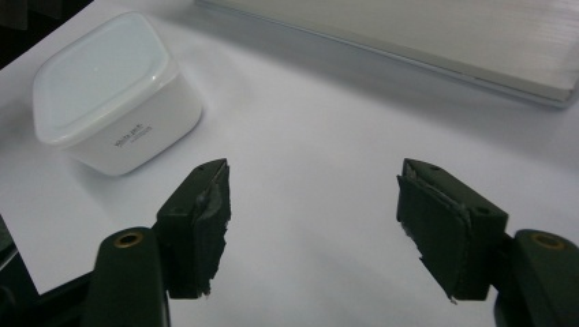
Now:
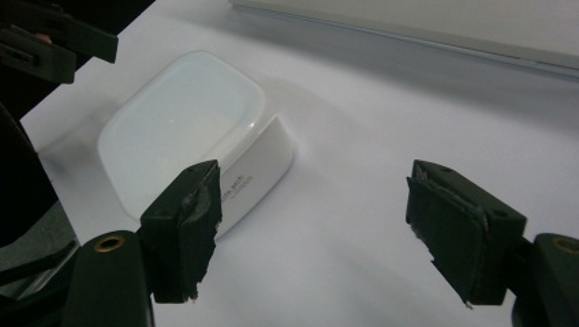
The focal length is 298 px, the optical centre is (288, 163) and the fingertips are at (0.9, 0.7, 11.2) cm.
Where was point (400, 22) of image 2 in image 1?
[355, 30]
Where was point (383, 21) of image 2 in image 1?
[338, 28]
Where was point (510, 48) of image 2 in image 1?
[452, 63]
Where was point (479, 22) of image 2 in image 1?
[426, 36]
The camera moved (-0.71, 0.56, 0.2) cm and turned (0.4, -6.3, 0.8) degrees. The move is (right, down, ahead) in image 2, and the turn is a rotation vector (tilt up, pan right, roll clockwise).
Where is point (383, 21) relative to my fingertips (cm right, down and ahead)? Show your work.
In image 1: (338, 28)
Lens distortion: small, but the point shifts too little to triangulate reliably
Depth by eye ≈ 24.9 cm
Right of the camera = (x − centre x) × depth / focal length = (383 − 288) × 24.9 / 298 = 7.9 cm
Down from the camera = (y − centre y) × depth / focal length = (21 − 163) × 24.9 / 298 = -11.9 cm
Offset = (right, down, depth) − fingertips = (7.9, -11.9, 24.9) − (0.9, 0.7, 11.2) = (7.0, -12.6, 13.7) cm
Between the fingers? no
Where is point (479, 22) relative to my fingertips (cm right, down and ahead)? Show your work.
In image 1: (426, 36)
Lens distortion: small, but the point shifts too little to triangulate reliably
Depth by eye ≈ 21.0 cm
Right of the camera ≈ 13.6 cm
Down from the camera ≈ -10.1 cm
Offset = (right, down, depth) − fingertips = (13.6, -10.1, 21.0) − (0.9, 0.7, 11.2) = (12.7, -10.8, 9.8) cm
Between the fingers? no
